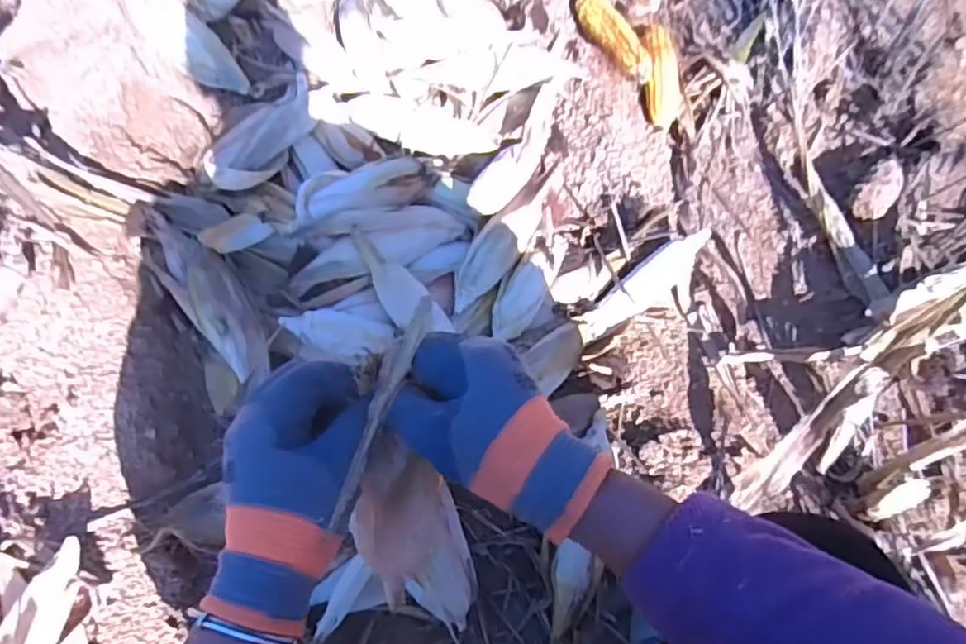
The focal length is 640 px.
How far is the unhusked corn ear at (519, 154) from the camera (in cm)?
88.1
